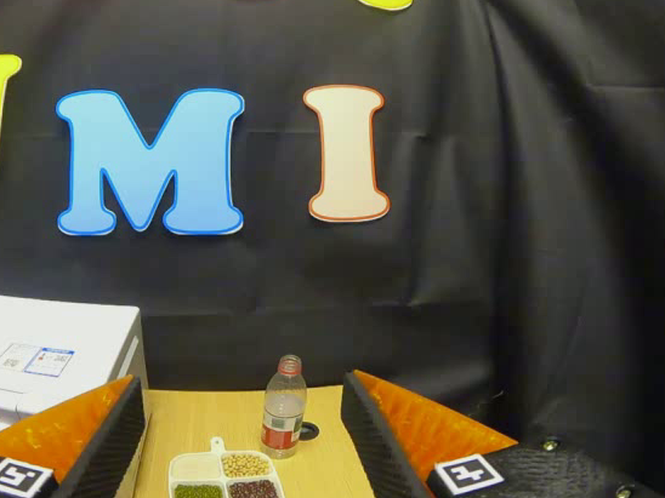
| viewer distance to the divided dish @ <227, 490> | 418 mm. |
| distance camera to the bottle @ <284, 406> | 484 mm. |
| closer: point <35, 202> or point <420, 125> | Point <35, 202>. |
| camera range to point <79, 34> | 481 mm. |
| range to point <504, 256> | 726 mm. |
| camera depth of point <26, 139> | 494 mm. |
